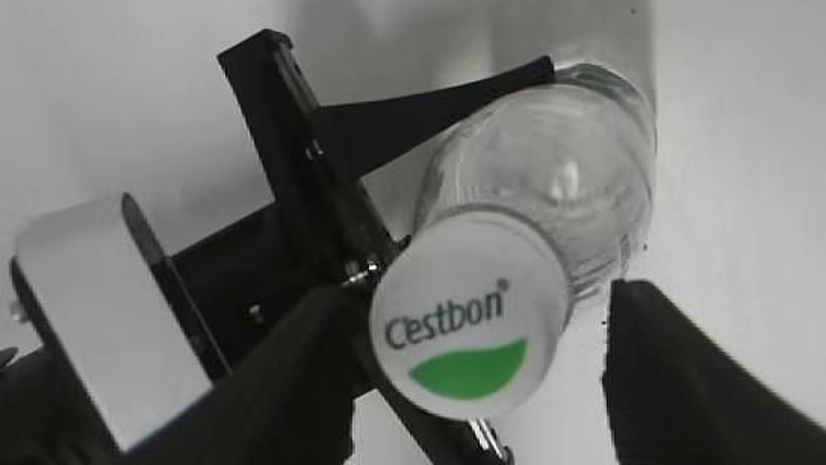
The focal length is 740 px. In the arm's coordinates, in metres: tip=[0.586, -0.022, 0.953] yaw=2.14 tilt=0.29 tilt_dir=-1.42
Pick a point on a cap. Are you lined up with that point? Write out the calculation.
Cap: at (472, 305)
Spot straight below the gripper: (488, 323)
Offset right in the image ≈ -0.003 m
Offset up in the image ≈ 0.002 m
Image right, in the arm's axes = (cos(yaw), sin(yaw)) = (cos(2.14), sin(2.14)) = (-0.539, 0.842)
Image up, in the arm's axes = (-sin(yaw), cos(yaw)) = (-0.842, -0.539)
Move = offset right * image right + offset up * image up = -0.003 * (-0.539, 0.842) + 0.002 * (-0.842, -0.539) = (0.000, -0.004) m
Target = tip + move = (0.586, -0.022) + (0.000, -0.004) = (0.586, -0.026) m
Distance to move = sqrt(0.000^2 + (-0.004)^2) = 0.004 m
Lined up (within 0.02 m)? 0.004 < 0.02, so yes
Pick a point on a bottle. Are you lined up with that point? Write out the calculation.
Bottle: at (536, 196)
Spot straight below the gripper: (488, 323)
Offset right in the image ≈ 0.001 m
Offset up in the image ≈ 0.009 m
Image right, in the arm's axes = (cos(yaw), sin(yaw)) = (cos(2.14), sin(2.14)) = (-0.539, 0.842)
Image up, in the arm's axes = (-sin(yaw), cos(yaw)) = (-0.842, -0.539)
Move = offset right * image right + offset up * image up = 0.001 * (-0.539, 0.842) + 0.009 * (-0.842, -0.539) = (-0.008, -0.004) m
Target = tip + move = (0.586, -0.022) + (-0.008, -0.004) = (0.578, -0.026) m
Distance to move = sqrt((-0.008)^2 + (-0.004)^2) = 0.009 m
Lined up (within 0.02 m)? 0.009 < 0.02, so yes
